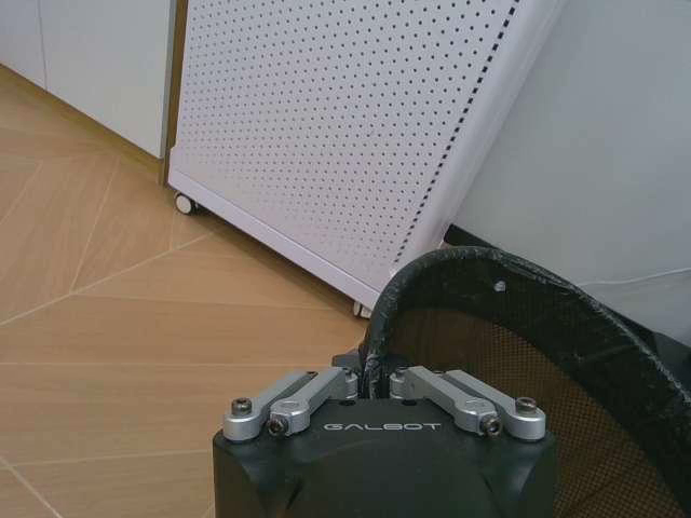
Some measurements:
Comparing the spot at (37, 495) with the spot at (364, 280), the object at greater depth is the spot at (364, 280).
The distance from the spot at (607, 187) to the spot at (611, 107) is sixteen centimetres.
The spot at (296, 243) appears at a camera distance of seventy-two centimetres.
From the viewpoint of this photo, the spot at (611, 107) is seventy-two centimetres away.
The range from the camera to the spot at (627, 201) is seventy-six centimetres.
